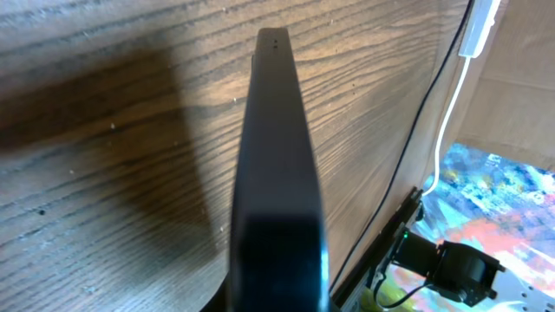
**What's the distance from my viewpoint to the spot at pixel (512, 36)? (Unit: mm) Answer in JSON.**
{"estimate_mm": 718}

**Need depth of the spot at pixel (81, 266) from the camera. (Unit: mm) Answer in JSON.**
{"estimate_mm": 106}

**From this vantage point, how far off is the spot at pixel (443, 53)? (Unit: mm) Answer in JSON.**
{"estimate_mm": 396}

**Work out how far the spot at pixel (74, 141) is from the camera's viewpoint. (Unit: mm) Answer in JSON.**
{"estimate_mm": 89}

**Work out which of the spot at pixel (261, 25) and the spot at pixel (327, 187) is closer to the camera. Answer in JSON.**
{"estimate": "spot at pixel (261, 25)"}

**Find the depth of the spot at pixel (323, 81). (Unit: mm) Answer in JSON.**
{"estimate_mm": 185}

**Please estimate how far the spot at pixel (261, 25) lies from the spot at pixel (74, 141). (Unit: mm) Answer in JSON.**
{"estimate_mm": 89}

